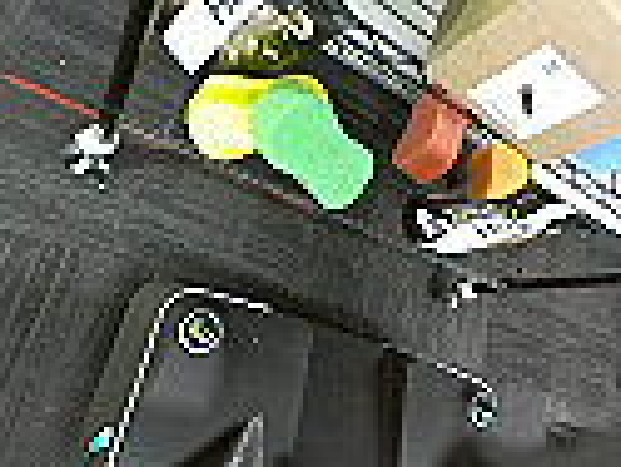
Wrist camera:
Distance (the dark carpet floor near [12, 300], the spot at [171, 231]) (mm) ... 274
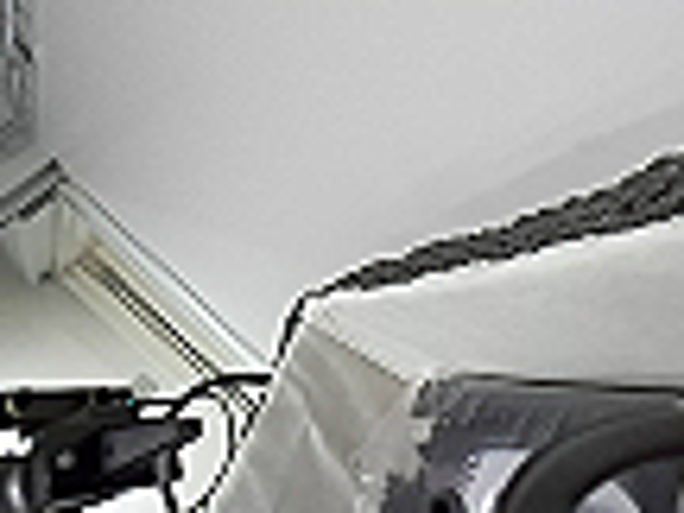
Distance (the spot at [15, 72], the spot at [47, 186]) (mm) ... 364
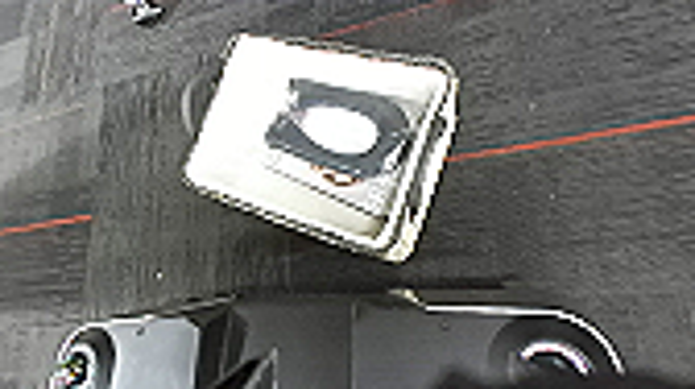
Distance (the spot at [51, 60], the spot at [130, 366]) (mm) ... 1060
